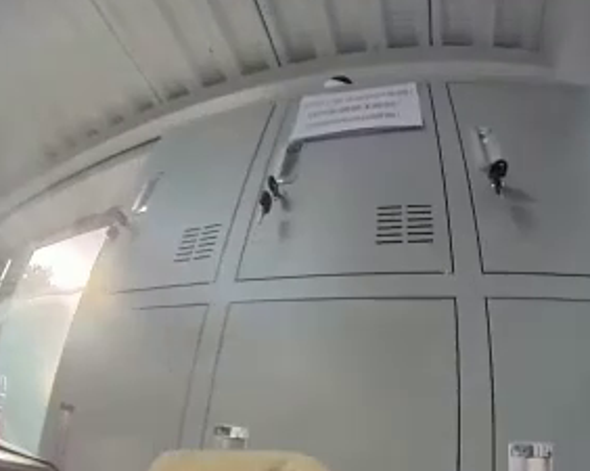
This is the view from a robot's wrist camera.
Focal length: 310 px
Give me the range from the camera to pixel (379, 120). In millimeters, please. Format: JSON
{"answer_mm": 524}
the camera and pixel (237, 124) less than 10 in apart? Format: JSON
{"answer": false}
